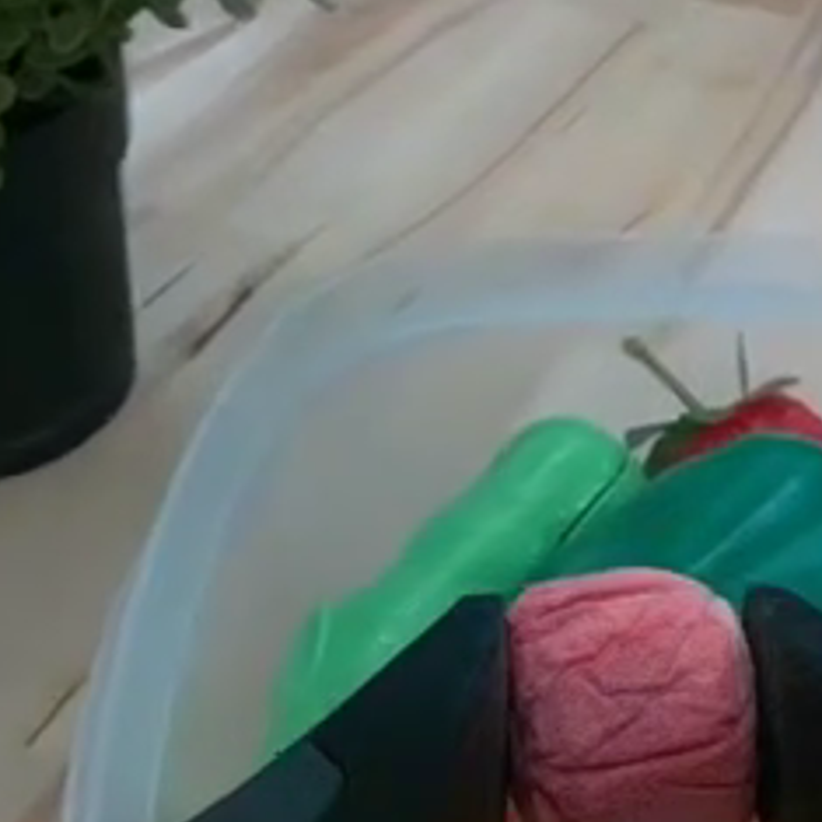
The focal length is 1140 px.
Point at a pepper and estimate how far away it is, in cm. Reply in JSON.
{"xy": [554, 480], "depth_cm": 19.3}
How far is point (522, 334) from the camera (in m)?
0.28
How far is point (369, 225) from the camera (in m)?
0.32
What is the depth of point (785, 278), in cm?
30.2
